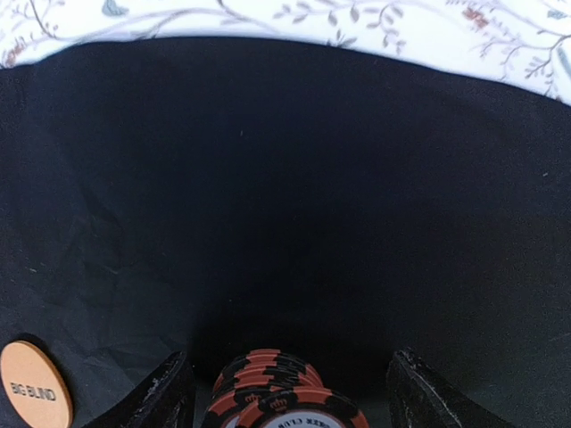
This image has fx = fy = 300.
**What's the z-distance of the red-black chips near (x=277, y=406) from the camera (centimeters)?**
6.7 cm

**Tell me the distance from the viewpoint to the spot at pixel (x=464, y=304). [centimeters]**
9.7 cm

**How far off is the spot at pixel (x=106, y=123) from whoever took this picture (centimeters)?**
10.3 cm

